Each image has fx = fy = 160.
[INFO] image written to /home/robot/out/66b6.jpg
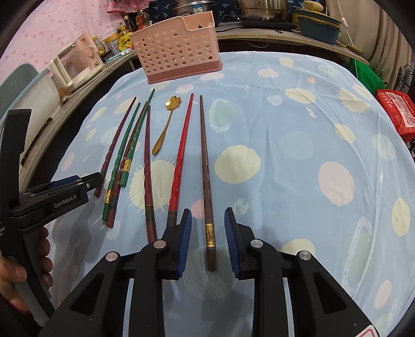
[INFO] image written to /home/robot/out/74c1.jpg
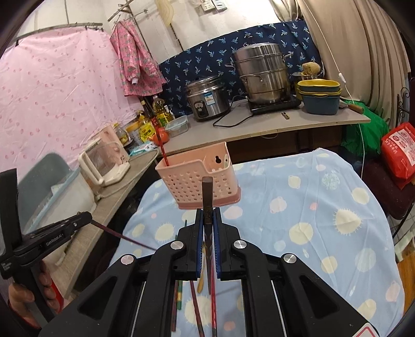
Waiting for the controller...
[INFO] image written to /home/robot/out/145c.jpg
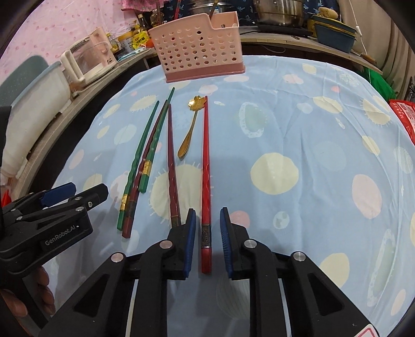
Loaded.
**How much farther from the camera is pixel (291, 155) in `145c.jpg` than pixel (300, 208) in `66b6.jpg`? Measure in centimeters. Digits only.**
2.7

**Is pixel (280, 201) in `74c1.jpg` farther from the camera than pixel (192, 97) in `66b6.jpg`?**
yes

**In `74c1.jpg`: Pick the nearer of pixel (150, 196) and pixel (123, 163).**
pixel (150, 196)

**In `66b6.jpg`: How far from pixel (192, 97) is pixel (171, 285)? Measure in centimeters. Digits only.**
25.9

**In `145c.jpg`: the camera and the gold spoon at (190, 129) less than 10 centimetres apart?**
no

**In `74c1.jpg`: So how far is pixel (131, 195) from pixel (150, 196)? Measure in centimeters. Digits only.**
26.6

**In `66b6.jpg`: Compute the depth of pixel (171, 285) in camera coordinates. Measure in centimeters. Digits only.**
10.8

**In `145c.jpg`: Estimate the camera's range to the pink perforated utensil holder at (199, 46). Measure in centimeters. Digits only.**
24.5

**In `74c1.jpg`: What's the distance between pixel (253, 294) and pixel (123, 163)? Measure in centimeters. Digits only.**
90.7

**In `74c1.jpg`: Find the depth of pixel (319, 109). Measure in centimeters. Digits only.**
55.5

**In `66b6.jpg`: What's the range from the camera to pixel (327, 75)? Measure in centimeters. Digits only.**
21.3

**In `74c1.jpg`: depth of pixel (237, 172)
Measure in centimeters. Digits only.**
50.2

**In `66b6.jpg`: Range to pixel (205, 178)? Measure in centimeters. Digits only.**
15.8

